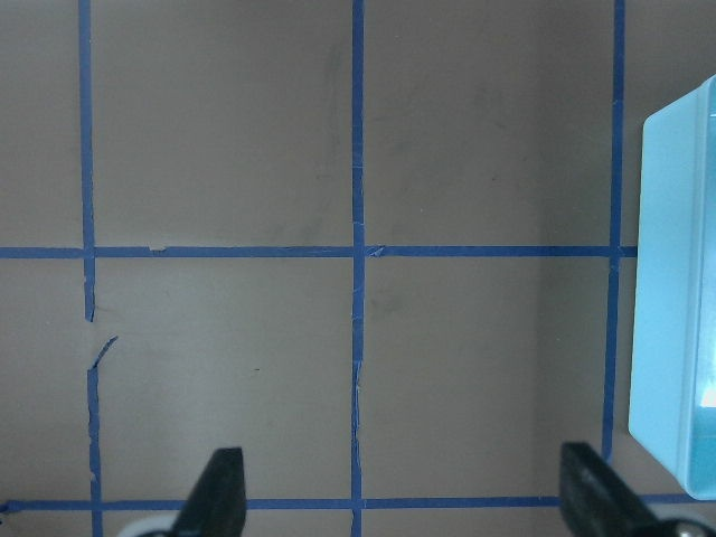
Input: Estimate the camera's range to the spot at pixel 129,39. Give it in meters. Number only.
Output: 0.457
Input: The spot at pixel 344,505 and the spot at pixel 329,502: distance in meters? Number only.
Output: 0.014
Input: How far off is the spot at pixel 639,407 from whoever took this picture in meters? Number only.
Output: 0.466
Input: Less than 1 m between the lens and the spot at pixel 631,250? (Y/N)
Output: Y
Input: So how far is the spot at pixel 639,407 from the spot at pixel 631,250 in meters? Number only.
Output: 0.144
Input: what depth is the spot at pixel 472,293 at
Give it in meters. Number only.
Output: 0.479
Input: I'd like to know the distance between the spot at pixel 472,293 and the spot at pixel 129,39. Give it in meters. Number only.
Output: 0.384
